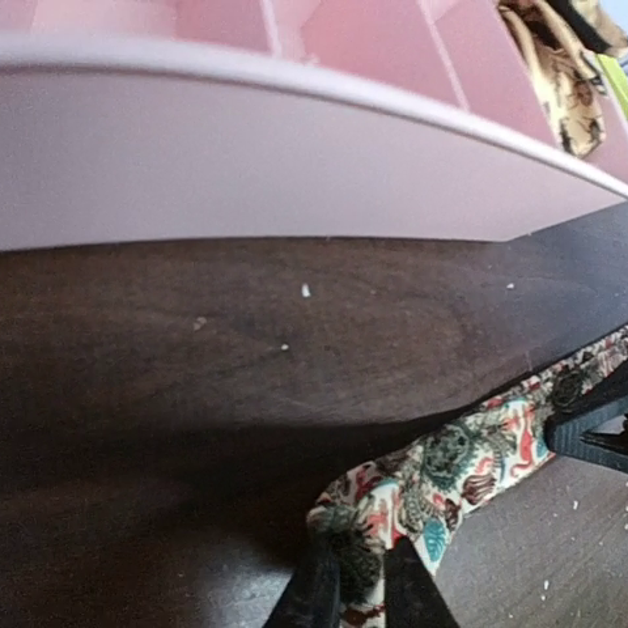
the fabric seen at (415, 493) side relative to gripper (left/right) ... right
